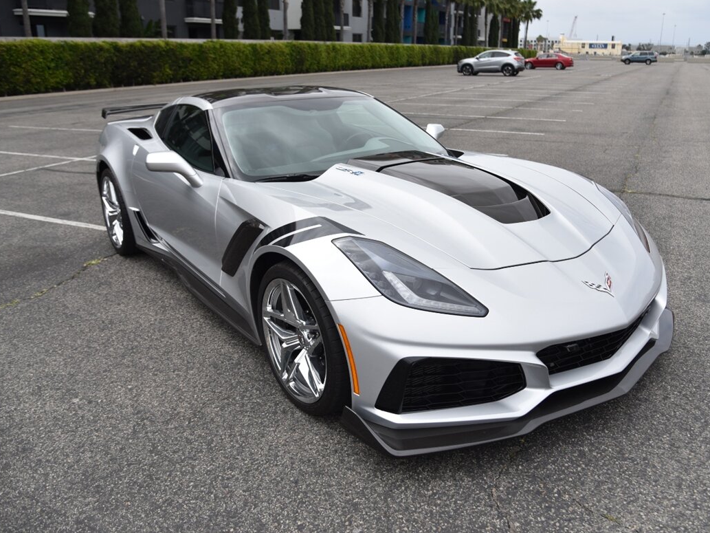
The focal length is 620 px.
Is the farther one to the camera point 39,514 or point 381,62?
point 381,62

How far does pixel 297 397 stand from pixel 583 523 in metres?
1.23

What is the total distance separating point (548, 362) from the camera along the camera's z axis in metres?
2.21

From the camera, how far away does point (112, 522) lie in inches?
85.4

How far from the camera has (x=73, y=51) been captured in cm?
2248

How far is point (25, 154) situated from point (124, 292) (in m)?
6.85

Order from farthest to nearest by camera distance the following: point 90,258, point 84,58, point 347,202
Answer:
point 84,58 > point 90,258 > point 347,202

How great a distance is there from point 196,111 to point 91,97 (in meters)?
18.7

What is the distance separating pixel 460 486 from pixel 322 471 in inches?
20.5

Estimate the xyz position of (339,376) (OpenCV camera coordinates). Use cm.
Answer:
(-6, 42, 239)

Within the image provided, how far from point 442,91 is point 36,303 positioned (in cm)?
1981

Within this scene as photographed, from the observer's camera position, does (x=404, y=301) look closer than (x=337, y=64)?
Yes

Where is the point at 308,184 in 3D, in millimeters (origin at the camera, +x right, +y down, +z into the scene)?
(-232, -411, 3122)

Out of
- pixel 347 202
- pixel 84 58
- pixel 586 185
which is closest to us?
pixel 347 202

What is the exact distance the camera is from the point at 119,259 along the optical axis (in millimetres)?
4889

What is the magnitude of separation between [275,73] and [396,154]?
30623 mm

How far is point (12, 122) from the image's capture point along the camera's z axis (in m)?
14.1

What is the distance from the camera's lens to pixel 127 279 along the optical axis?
4.45m

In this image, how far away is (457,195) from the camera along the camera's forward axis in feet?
9.83

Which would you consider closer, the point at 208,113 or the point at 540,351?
the point at 540,351

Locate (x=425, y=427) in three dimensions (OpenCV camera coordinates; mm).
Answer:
(244, 558, 2155)

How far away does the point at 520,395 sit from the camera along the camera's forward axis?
2171 mm

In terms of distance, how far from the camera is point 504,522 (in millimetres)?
2075
